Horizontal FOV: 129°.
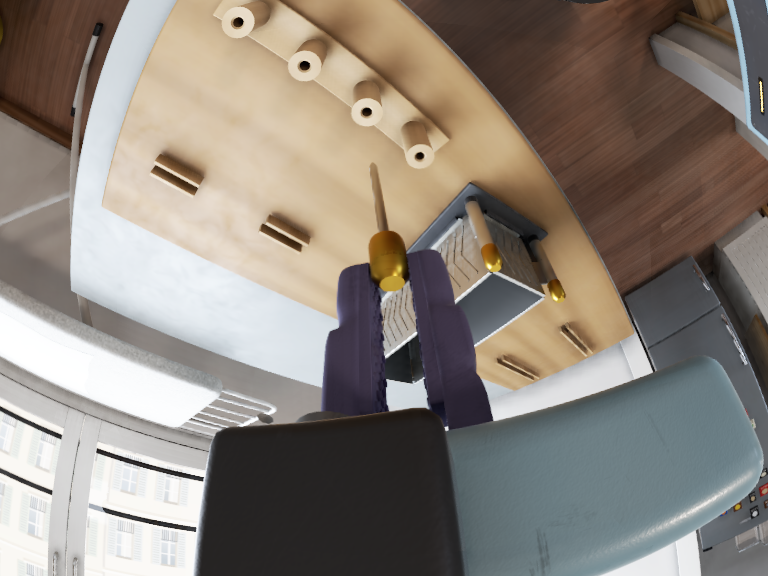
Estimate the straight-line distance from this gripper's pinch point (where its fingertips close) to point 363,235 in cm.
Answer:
19.4

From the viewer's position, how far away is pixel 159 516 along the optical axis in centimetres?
239.6

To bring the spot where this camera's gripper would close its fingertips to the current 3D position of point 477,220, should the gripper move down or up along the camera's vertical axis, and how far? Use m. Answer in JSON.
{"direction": "up", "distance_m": 0.049}

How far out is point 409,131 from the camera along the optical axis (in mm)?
209

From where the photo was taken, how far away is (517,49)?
81.8 centimetres

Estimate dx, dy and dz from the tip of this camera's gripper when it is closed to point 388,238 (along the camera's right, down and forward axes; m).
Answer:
(0.004, -0.013, -0.006)

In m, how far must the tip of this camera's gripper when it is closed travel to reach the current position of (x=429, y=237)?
0.199

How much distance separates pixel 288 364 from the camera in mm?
533

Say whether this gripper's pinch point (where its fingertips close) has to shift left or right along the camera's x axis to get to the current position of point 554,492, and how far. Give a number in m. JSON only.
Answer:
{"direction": "right", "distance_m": 0.028}

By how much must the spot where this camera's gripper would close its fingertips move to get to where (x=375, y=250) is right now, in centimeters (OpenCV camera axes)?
(0.0, -0.9, -0.8)

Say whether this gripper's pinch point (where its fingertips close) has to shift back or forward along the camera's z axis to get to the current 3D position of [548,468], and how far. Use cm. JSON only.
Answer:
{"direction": "back", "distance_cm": 7.5}

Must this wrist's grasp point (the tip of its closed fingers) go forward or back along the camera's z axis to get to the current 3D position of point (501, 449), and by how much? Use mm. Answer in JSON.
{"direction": "back", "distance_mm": 70}

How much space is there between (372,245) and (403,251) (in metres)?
0.011

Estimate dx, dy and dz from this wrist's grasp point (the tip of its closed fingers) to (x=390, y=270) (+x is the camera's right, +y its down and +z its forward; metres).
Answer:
(0.004, -0.002, -0.014)

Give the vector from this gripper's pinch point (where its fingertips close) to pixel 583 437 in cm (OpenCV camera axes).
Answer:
(3.5, 2.8, -7.4)

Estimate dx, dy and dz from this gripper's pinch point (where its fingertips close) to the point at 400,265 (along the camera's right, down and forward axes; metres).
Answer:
(0.008, -0.003, -0.013)

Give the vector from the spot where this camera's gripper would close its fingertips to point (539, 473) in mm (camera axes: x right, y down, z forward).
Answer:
(27, 32, -75)

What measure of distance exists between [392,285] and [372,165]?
71mm

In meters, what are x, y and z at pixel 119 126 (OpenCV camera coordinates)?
(-0.218, -0.133, 0.198)

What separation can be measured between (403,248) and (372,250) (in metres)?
0.010
